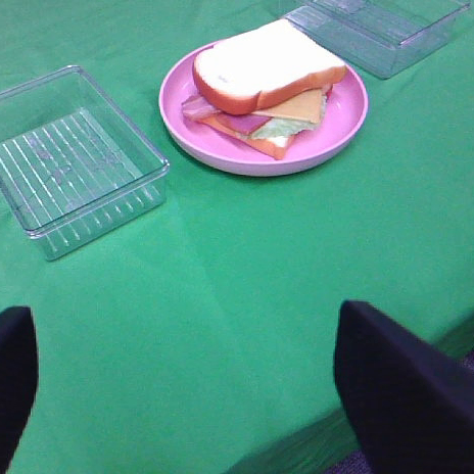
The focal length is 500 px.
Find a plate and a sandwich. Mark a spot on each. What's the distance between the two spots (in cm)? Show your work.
Plate: pixel (209, 146), depth ≈ 51.0 cm
Sandwich: pixel (264, 81), depth ≈ 49.1 cm
Difference in the image plane ≈ 8.0 cm
Depth difference = 51.0 − 49.1 = 1.9 cm
Straight-line distance = √(difference in the image plane² + depth difference²) = √(8.0² + 1.9²) = 8.2 cm
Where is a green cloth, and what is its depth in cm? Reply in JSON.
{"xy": [187, 326], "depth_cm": 38.8}
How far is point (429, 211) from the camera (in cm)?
44.7
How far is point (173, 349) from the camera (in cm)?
37.6
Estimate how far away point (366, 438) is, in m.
0.105
